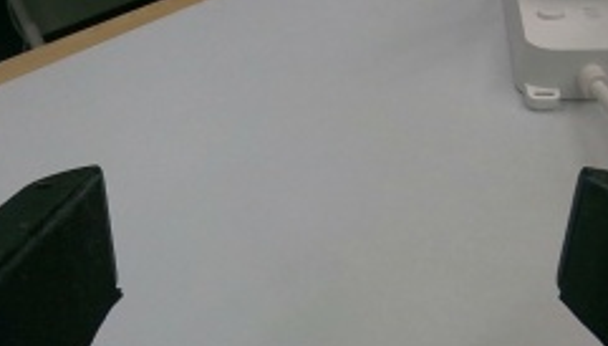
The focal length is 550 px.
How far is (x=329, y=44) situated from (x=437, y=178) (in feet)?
0.61

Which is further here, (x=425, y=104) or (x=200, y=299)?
(x=425, y=104)

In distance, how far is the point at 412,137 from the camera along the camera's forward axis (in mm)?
311

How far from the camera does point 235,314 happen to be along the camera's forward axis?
22.8cm

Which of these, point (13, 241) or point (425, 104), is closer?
point (13, 241)

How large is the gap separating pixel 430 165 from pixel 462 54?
0.421 feet

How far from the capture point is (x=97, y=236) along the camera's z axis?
0.09 metres

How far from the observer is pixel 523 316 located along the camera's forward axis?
208mm

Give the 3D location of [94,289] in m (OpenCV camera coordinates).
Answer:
(-0.036, 0.020, 0.091)

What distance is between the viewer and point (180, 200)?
0.30 metres

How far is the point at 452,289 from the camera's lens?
223 mm

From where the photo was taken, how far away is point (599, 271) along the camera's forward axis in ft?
0.30

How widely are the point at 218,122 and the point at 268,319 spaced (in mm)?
167

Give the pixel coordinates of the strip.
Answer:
[578, 16]

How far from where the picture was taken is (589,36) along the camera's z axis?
0.31 m

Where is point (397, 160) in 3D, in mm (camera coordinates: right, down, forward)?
(50, -6, 297)

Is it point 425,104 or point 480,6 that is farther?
point 480,6

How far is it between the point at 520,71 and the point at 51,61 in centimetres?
38.1
